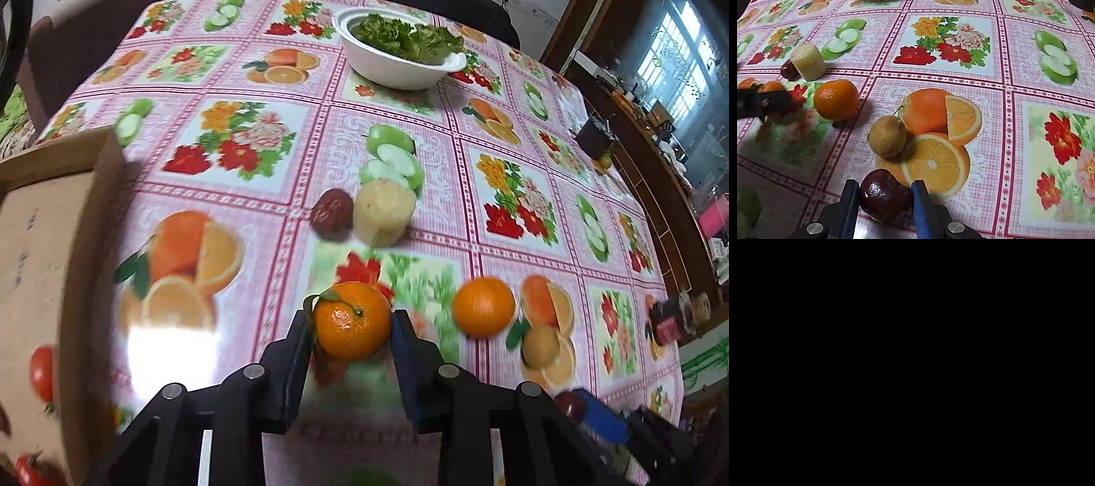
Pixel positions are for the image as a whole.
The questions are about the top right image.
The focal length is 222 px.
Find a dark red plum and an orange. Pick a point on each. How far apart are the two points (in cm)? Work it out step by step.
Dark red plum: pixel (883, 195), depth ≈ 11.0 cm
Orange: pixel (836, 99), depth ≈ 16.1 cm
Difference in the image plane ≈ 6.6 cm
Depth difference = 16.1 − 11.0 = 5.1 cm
Straight-line distance = √(difference in the image plane² + depth difference²) = √(6.6² + 5.1²) = 8.3 cm
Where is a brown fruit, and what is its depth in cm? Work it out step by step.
Location: (887, 136)
Edges: (873, 152), (902, 121)
Apparent size = √((902 − 873)² + (152 − 121)²) = 42 px
True size ≈ 2.8 cm
Depth = focal length × true size / apparent size = 222 × 2.8 / 42 = 14.8 cm
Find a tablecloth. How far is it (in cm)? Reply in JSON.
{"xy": [949, 83], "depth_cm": 18.2}
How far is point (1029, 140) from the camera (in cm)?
13.6
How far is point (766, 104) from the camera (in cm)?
16.0
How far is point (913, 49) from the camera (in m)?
0.217
